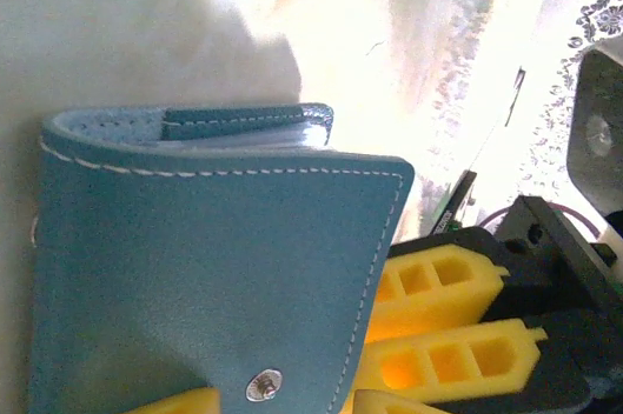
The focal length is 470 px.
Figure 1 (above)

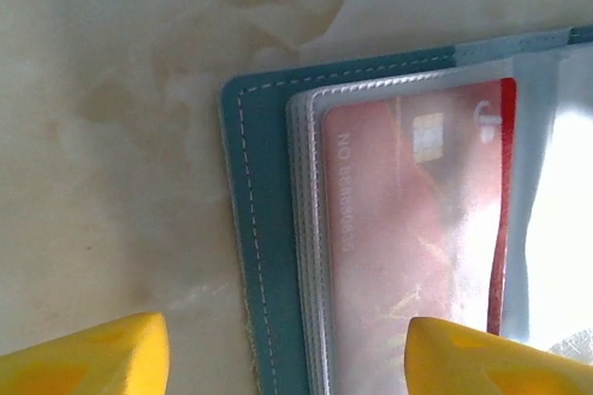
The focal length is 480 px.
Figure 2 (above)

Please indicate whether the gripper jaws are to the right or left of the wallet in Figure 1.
right
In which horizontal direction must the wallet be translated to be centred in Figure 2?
left
